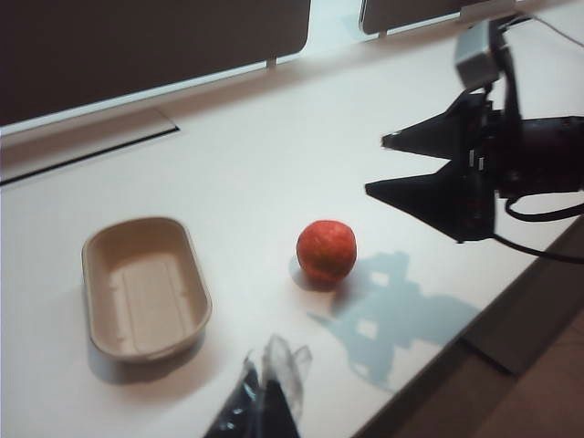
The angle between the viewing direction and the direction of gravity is 48°.
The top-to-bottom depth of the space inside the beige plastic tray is 5 centimetres.
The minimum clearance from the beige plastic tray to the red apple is 11 centimetres.
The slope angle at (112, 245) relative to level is 72°.
